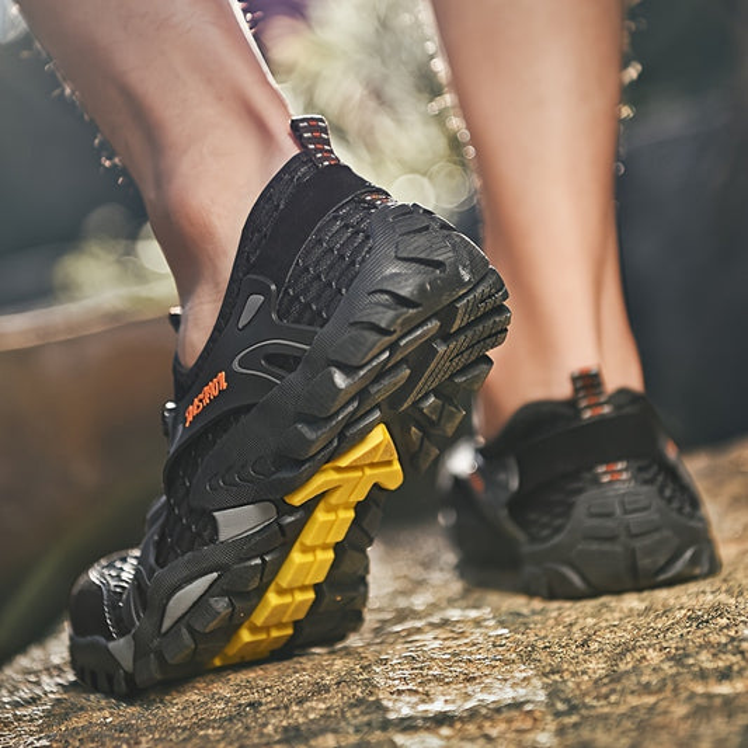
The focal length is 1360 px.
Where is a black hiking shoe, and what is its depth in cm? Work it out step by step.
Position in the image: (294, 430)
Edges: (146, 686), (416, 206)
Apparent size = √((416 − 146)² + (686 − 206)²) = 551 px
Physical size ≈ 22.9 cm
Depth = focal length × physical size ÷ apparent size = 1360 × 22.9 ÷ 551 = 56.5 cm
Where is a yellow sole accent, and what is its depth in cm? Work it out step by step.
Position in the image: (315, 542)
Edges: (233, 663), (385, 427)
Apparent size = √((385 − 233)² + (663 − 427)²) = 281 px
Physical size ≈ 11.6 cm
Depth = focal length × physical size ÷ apparent size = 1360 × 11.6 ÷ 281 = 56.1 cm
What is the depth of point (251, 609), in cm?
56.7
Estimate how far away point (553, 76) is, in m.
0.693
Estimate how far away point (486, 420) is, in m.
0.731
